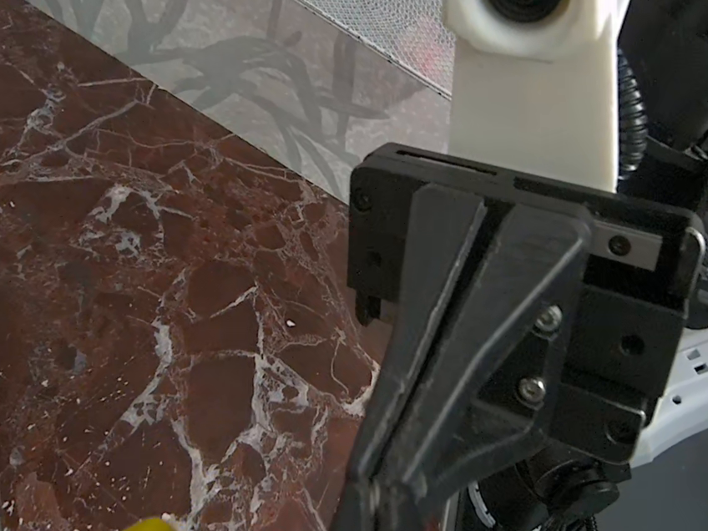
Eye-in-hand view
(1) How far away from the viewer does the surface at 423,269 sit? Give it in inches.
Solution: 5.3
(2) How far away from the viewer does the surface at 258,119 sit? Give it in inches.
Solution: 28.6
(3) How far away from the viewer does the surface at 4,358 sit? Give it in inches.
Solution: 15.8
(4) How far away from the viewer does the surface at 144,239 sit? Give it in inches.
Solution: 20.3
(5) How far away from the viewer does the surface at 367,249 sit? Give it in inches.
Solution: 7.1
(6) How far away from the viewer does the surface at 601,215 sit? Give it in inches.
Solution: 6.0
